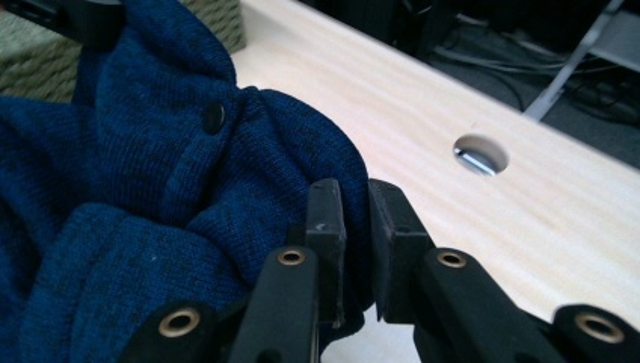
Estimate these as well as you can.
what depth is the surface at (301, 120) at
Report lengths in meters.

0.113 m

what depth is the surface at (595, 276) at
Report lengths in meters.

0.234 m

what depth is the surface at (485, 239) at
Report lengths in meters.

0.249 m

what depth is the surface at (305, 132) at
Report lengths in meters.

0.111 m

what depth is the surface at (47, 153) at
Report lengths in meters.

0.120 m

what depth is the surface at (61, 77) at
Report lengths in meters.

0.278 m

